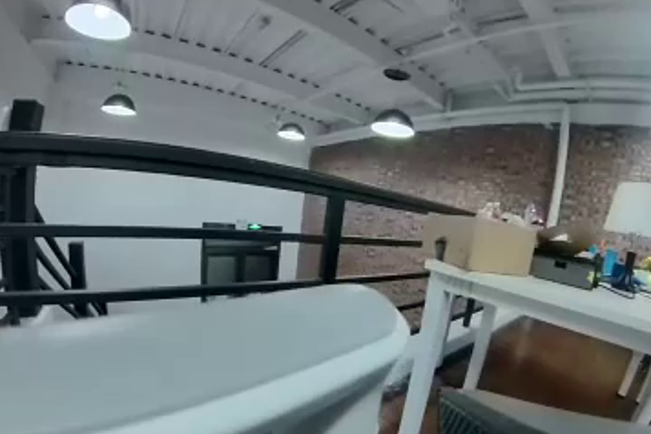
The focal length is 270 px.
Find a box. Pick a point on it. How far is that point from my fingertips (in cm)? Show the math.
Where the fingertips would meet: pixel (382, 384), depth ≈ 11.0 cm
Box: pixel (482, 245), depth ≈ 65.2 cm
Forward = object depth - fingertip depth = 65.2 - 11.0 = 54.2 cm
Right of the fingertips ≈ 28.8 cm
Down from the fingertips ≈ -8.7 cm
Straight-line distance = √(forward² + right² + down²) = √(54.2² + 28.8² + (-8.7)²) = 62.0 cm
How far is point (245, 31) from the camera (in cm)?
276.3
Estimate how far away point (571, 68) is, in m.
2.307
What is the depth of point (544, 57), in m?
2.366
